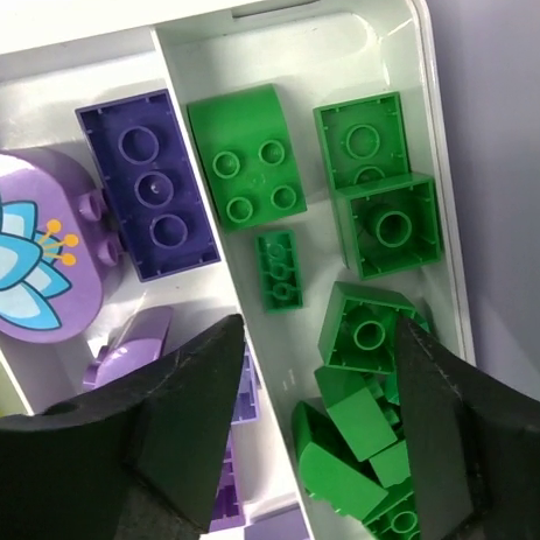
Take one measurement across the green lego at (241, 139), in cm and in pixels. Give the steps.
True span ≈ 4.7 cm
Endpoints: (229, 94), (263, 222)
Span in pixels = sqrt((263 - 229)^2 + (222 - 94)^2) = 132 px
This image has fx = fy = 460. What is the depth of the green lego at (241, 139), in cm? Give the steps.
Depth = focal length * true span / span in pixels = 460 * 4.7 / 132 = 16.4 cm
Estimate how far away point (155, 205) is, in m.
0.16
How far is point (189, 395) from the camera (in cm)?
9.8
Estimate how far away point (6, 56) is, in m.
0.13
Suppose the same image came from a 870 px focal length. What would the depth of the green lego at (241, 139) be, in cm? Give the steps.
Depth = focal length * true span / span in pixels = 870 * 4.7 / 132 = 31.0 cm
